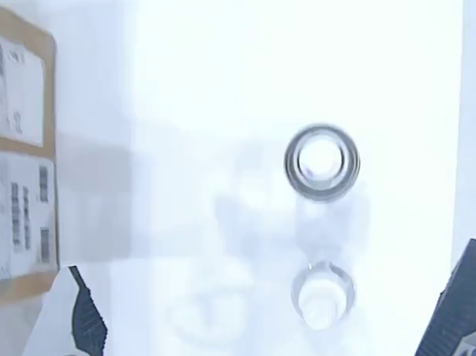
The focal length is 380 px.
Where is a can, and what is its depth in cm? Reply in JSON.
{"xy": [322, 160], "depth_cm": 20.6}
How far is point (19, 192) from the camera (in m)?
0.30
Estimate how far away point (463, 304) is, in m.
0.09
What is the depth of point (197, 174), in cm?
32.4
